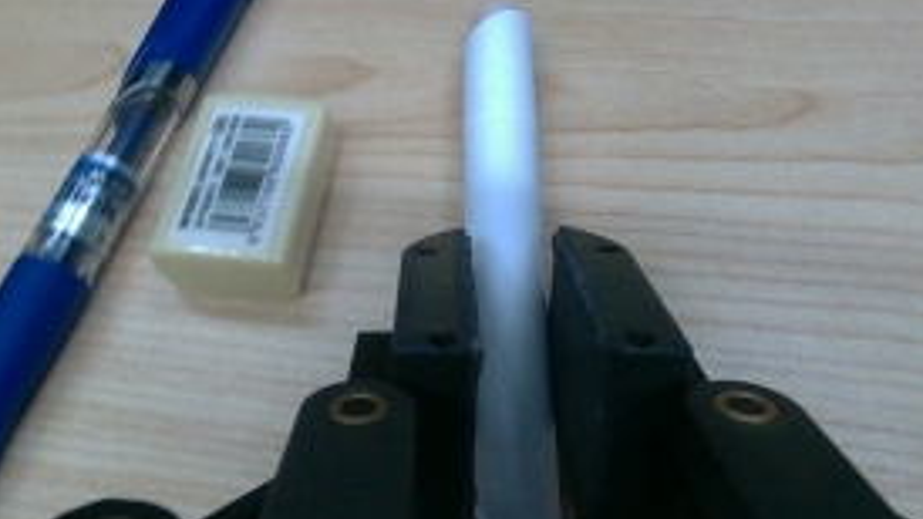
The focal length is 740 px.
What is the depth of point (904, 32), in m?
0.141
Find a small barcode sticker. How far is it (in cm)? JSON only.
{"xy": [237, 183], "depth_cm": 11.6}
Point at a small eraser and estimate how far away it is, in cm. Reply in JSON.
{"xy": [230, 240], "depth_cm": 11.1}
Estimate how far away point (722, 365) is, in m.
0.110
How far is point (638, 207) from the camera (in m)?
0.125
